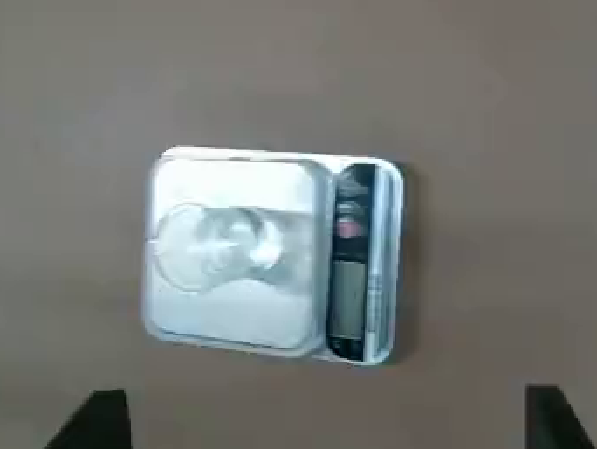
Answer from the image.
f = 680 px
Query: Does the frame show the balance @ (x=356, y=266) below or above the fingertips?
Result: above
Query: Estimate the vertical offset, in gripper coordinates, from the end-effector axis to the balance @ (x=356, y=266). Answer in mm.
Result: down: 63
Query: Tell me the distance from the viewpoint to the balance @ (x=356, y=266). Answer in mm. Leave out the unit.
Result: 484
